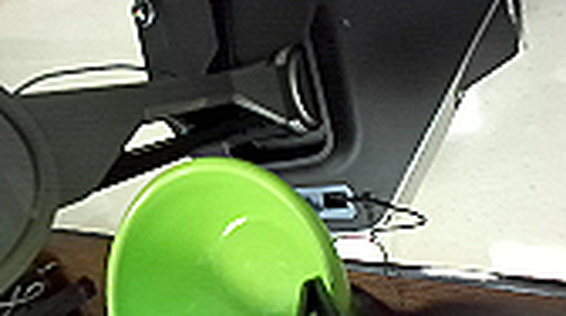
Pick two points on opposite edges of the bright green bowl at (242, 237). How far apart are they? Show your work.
Actual size ≈ 11.7 cm
Opposite edges: (116, 237), (328, 237)
Apparent size = 328 - 116 = 212 px
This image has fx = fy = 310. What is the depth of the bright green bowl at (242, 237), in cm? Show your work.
Distance = focal length × actual size / apparent size = 310 × 11.7 / 212 = 17.1 cm
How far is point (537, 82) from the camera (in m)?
0.574
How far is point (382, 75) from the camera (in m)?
0.407
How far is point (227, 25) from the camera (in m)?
0.574
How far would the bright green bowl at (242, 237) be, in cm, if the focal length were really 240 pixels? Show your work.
Distance = focal length × actual size / apparent size = 240 × 11.7 / 212 = 13.2 cm
